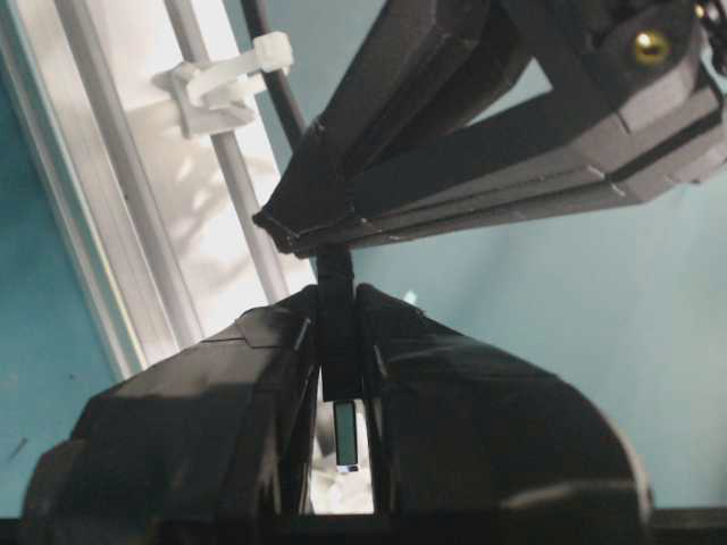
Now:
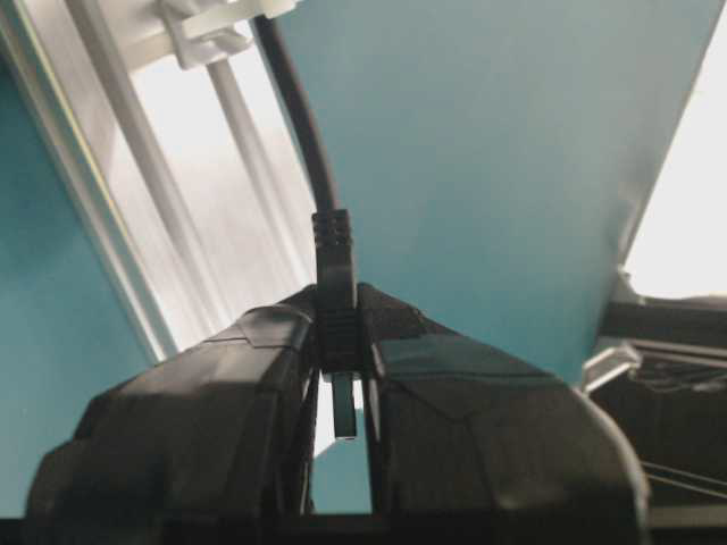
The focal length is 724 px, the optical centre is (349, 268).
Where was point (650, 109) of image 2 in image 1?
out of view
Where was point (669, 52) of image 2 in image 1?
out of view
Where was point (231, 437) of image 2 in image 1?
on the gripper
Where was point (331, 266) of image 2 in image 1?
moved
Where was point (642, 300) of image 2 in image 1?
out of view
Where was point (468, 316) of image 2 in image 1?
out of view
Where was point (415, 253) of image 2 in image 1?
out of view
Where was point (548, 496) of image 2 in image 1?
on the gripper
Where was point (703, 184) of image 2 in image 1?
out of view
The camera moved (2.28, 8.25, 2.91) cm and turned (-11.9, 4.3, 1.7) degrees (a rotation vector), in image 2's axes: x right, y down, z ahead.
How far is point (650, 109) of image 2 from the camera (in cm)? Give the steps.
Same point in image 1: out of view, so can't triangulate
Depth by eye: about 39.2 cm
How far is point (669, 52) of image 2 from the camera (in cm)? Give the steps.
Same point in image 1: out of view, so can't triangulate
Depth by eye: about 40.1 cm
